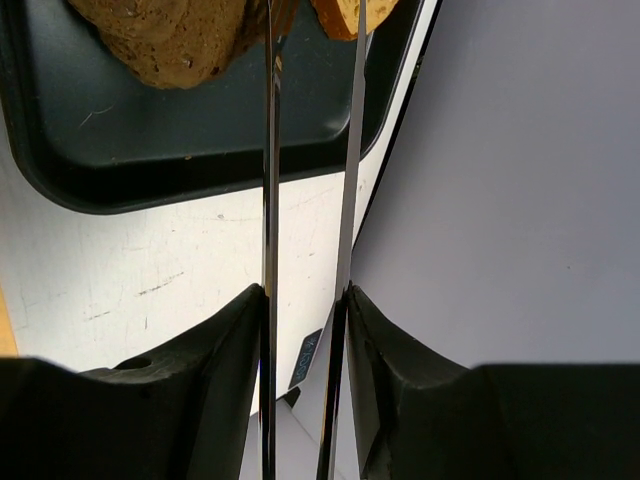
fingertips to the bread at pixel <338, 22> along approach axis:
17 centimeters.
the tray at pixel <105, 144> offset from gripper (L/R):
Left by 10 centimeters.
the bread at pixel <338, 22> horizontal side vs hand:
Right.
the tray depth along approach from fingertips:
8 centimeters.
